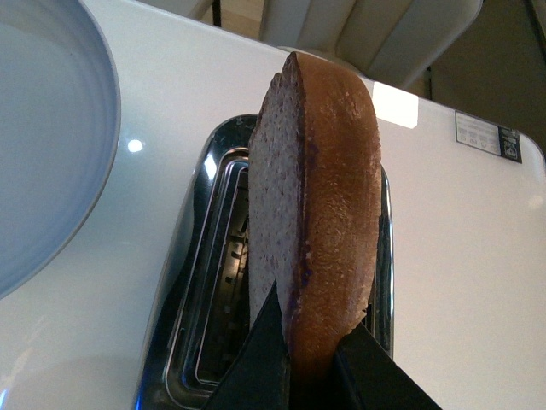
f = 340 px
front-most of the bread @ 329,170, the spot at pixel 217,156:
bread @ 329,170
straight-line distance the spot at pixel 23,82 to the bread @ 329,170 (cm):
19.4
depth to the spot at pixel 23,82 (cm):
18.2
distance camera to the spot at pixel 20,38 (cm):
18.5
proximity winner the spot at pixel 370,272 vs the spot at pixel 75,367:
spot at pixel 370,272
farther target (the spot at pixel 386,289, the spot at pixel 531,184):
spot at pixel 531,184
